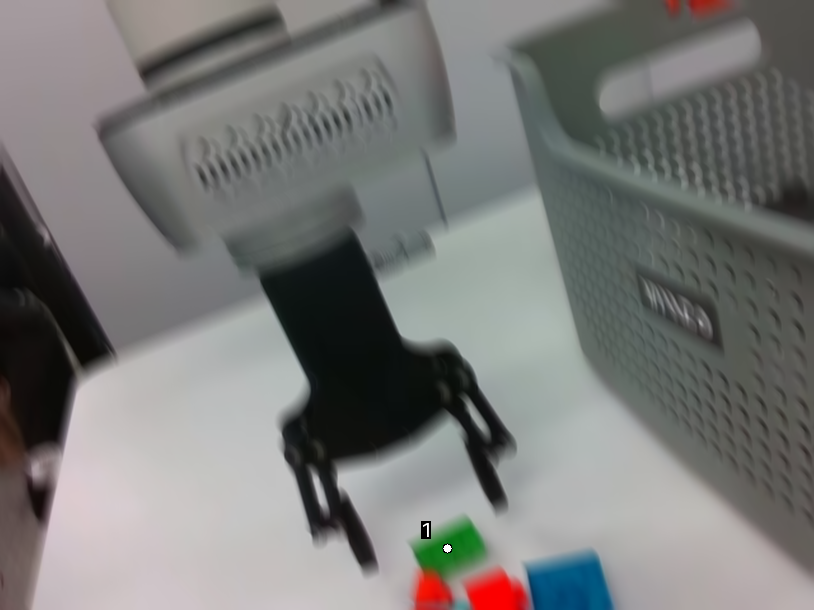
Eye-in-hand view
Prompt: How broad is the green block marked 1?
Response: 0.7 inches.

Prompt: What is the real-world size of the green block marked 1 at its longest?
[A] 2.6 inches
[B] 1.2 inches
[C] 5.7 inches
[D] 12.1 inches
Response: [B] 1.2 inches

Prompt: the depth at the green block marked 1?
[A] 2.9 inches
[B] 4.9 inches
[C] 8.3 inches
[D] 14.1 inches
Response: [D] 14.1 inches

